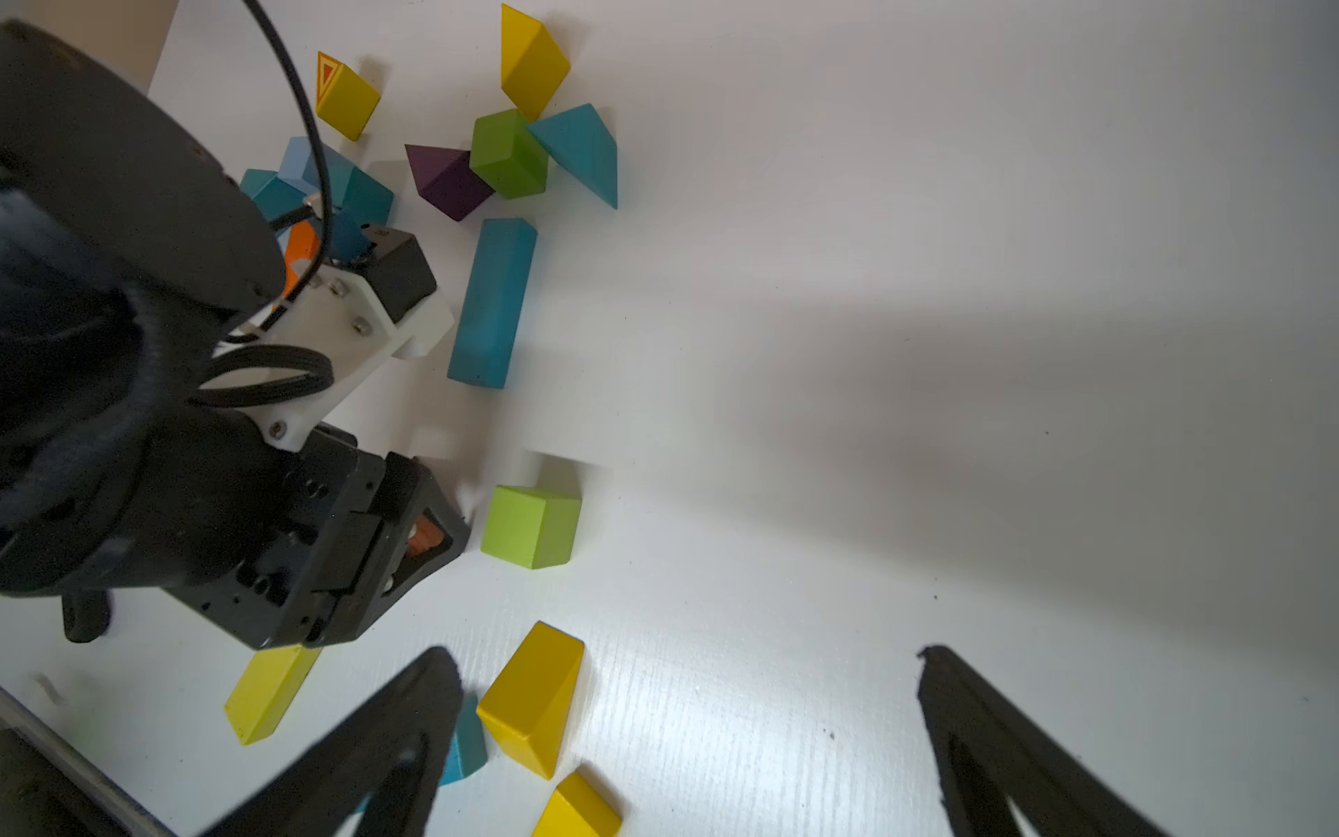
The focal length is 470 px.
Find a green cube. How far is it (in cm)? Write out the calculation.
Location: (532, 518)
Endpoints: (487, 518), (574, 538)
Apparent span = √((574 − 487)² + (538 − 518)²) = 89 px
Actual span ≈ 4.1 cm
Distance = focal length × actual span / apparent span = 470 × 4.1 / 89 = 21.7 cm
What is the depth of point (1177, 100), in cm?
18.1
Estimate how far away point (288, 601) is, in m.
0.163
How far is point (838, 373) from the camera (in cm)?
20.4
